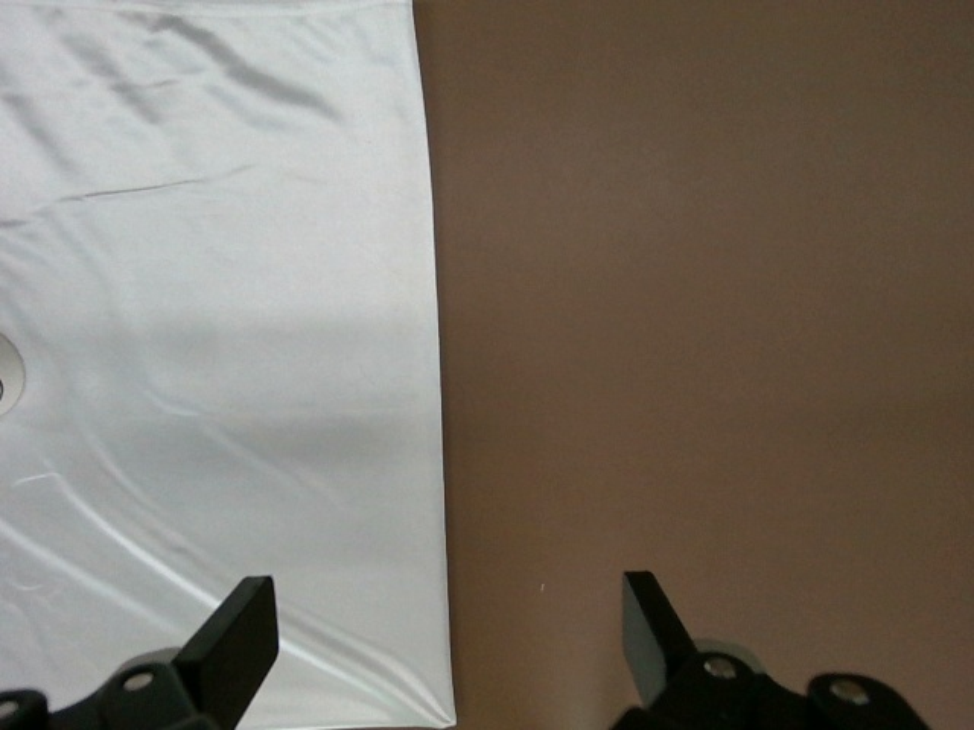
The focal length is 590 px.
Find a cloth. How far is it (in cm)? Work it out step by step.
Location: (218, 295)
Edges: (25, 364), (437, 364)
Apparent span = 437 - 25 = 412 px
Real span ~ 36.0 cm
Depth = focal length * real span / apparent span = 590 * 36.0 / 412 = 51.6 cm
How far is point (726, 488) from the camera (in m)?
0.558
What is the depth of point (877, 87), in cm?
49.3
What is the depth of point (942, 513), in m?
0.570
